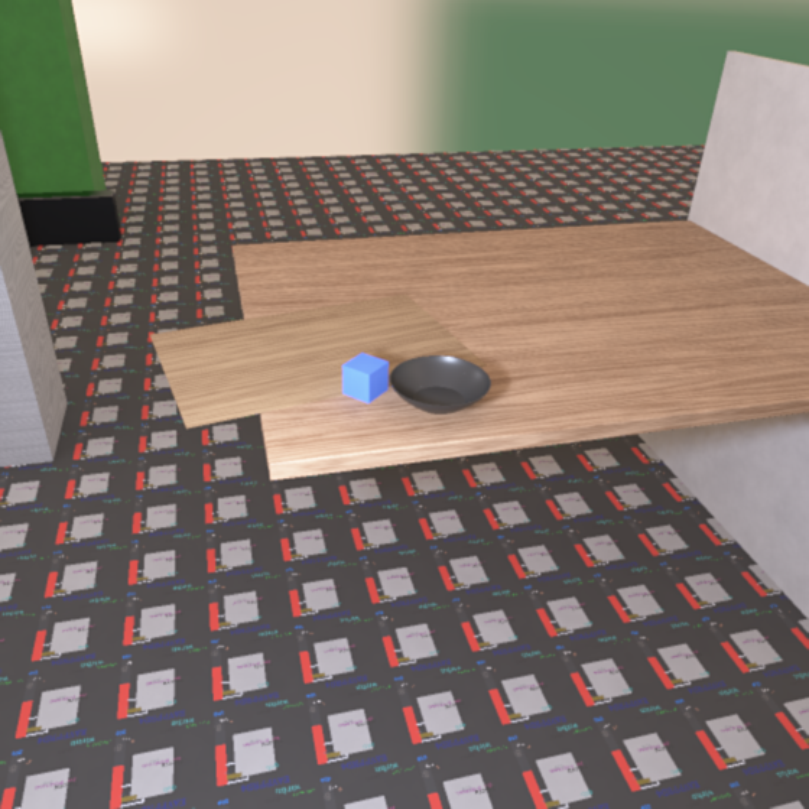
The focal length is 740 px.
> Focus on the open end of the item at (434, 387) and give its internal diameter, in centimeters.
15.4 cm
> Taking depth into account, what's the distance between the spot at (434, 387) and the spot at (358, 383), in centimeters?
12.8 cm
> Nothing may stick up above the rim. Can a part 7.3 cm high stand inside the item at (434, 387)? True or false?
false
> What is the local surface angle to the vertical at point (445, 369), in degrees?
44°
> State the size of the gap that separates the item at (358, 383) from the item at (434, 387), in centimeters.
0.8 cm
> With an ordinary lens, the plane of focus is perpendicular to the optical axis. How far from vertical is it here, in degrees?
32°
